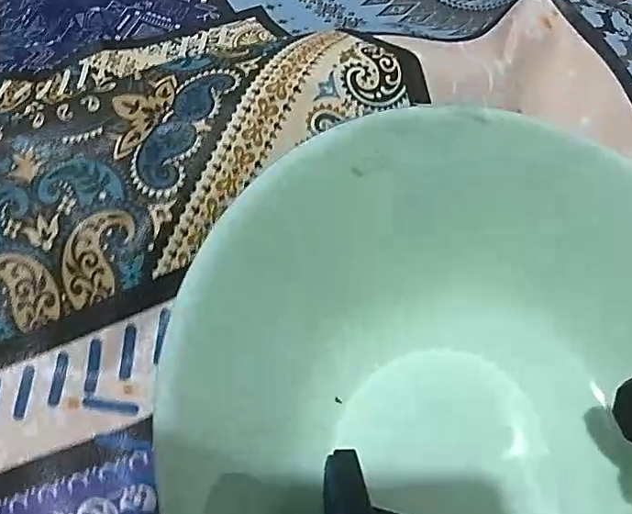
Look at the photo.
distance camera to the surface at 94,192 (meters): 0.145
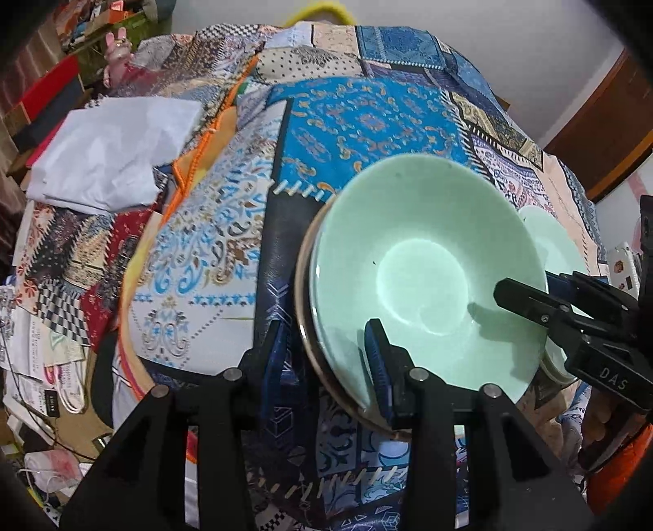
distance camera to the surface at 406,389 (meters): 0.073
